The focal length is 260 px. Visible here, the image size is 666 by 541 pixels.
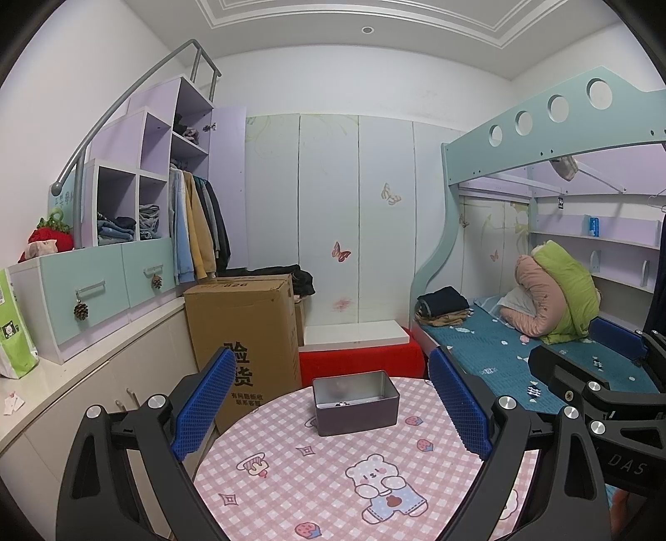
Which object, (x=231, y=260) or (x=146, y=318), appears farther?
(x=231, y=260)

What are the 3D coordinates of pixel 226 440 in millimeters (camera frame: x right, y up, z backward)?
(-190, -284, -359)

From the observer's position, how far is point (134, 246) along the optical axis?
757 millimetres

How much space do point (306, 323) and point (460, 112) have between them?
204.4 cm

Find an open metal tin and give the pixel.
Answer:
(355, 402)

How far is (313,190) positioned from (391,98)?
94.0cm

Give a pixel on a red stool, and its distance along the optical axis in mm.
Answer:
(362, 360), 1457 mm

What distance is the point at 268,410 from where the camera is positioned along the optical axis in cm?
45.7

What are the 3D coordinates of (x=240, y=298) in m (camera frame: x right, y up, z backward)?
(-0.369, -0.076, -0.963)

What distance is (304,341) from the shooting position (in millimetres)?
1517

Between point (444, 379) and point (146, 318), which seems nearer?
point (444, 379)

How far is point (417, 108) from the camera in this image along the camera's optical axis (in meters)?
1.54

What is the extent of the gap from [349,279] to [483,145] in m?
1.22

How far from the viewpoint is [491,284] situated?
1.81m

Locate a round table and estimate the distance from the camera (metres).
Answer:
[316, 470], 0.309 metres

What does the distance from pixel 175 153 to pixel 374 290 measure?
1.61 m

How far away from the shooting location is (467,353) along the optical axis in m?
1.16

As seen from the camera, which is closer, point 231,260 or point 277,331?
point 277,331

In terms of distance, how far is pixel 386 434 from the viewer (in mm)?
383

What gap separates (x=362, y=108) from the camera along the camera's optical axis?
152.7 centimetres

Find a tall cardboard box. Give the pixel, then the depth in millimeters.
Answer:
(246, 329), 994 millimeters
